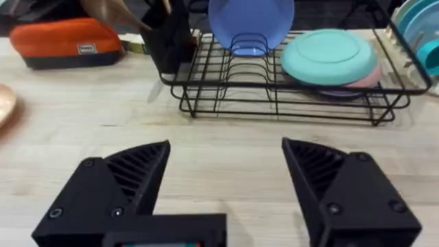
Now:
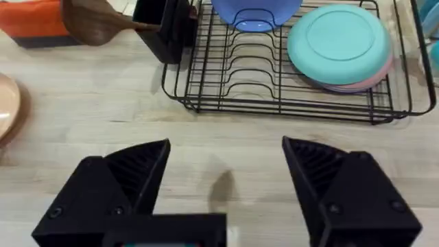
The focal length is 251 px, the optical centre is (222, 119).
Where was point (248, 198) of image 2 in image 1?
[247, 199]
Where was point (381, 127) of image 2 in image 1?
[381, 128]
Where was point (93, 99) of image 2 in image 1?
[88, 108]
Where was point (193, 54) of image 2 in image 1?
[191, 71]
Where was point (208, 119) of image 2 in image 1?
[204, 122]
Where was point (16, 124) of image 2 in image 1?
[4, 127]
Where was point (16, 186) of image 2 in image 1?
out of view
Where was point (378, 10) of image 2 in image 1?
hidden
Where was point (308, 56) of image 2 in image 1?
[300, 62]
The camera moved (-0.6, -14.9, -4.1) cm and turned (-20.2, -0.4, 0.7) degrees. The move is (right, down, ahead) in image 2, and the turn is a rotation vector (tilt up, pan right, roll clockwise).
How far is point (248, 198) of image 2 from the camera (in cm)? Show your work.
In image 1: (247, 199)
Lens distortion: small
Without the rotation = (247, 199) rotated by (20.2, 0.4, -0.7) degrees = (248, 108)
Disparity in y = 108 - 198 = -90 px
Pixels from centre = 108 - 119 = -11 px
Depth = (focal length × move down - pixels from centre × move ahead) / disparity = (251 × (-14.9) - (-11) × (-4.1)) / (-90) = (-3739.9 - 45.1) / (-90) = -3785 / (-90) = 42.1 cm
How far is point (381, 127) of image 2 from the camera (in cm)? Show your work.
In image 1: (381, 128)
Lens distortion: small
Without the rotation = (381, 128) rotated by (20.2, 0.4, -0.7) degrees = (392, 34)
Disparity in y = 34 - 127 = -93 px
Pixels from centre = 34 - 119 = -85 px
Depth = (focal length × move down - pixels from centre × move ahead) / disparity = (251 × (-14.9) - (-85) × (-4.1)) / (-93) = (-3739.9 - 348.5) / (-93) = -4088.4 / (-93) = 44.0 cm
